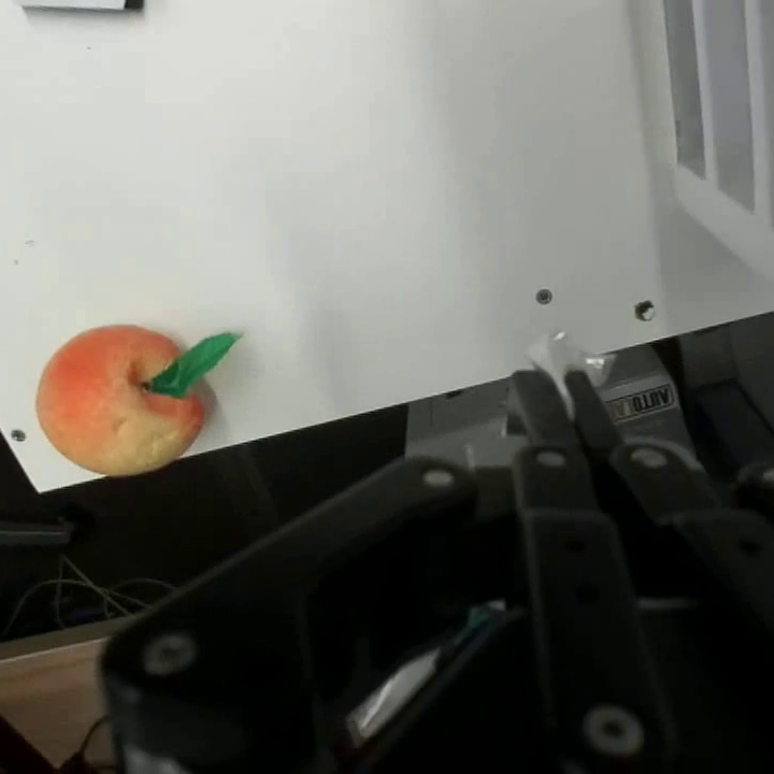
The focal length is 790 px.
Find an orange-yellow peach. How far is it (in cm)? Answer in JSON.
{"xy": [114, 426], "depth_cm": 36.3}
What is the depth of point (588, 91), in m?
0.348
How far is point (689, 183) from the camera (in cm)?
33.5
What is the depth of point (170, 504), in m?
1.349
